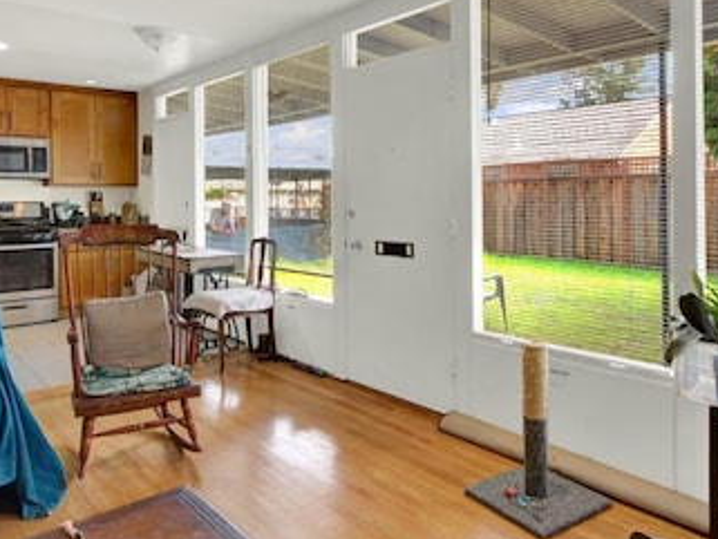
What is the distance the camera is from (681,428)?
2486 millimetres

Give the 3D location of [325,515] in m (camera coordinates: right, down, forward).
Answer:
(-0.13, 0.95, 2.52)

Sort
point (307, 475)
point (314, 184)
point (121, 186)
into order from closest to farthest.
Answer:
1. point (307, 475)
2. point (314, 184)
3. point (121, 186)

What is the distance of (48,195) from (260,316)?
10.5ft

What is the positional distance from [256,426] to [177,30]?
2.77m

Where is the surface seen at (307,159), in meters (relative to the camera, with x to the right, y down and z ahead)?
(-0.38, -0.82, 4.39)

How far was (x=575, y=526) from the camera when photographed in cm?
241

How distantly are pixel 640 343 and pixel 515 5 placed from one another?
173 cm

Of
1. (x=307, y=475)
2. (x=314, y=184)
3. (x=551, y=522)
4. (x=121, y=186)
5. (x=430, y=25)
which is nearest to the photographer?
(x=551, y=522)

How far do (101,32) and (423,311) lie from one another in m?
3.09

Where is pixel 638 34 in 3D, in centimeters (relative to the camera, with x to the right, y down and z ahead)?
(120, -101, 249)

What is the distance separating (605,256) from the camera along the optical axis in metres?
2.74

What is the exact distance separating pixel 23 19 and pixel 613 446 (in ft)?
14.1

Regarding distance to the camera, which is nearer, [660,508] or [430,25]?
[660,508]

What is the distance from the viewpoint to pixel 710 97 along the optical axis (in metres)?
2.31

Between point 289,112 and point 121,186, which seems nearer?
point 289,112

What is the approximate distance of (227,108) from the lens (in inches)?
208

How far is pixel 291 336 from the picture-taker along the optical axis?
4620 mm

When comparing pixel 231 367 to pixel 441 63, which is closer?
pixel 441 63

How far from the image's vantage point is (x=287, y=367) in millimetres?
4524

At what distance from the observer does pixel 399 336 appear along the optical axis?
372 centimetres

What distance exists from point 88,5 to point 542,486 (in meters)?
3.67

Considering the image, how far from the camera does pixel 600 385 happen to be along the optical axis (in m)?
2.75
